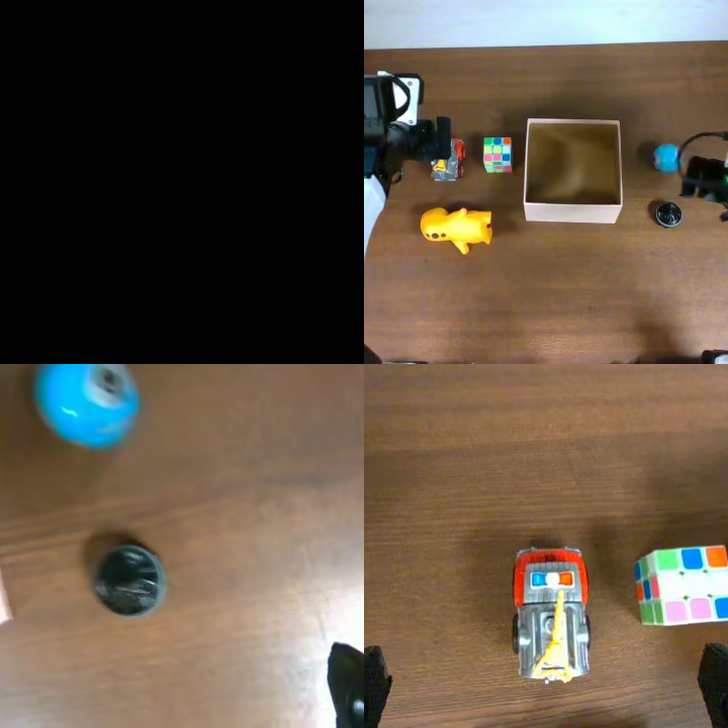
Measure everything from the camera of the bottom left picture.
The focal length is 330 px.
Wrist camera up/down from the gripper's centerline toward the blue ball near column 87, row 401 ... up
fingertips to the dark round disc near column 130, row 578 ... 137 mm
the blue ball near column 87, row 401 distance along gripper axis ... 130 mm
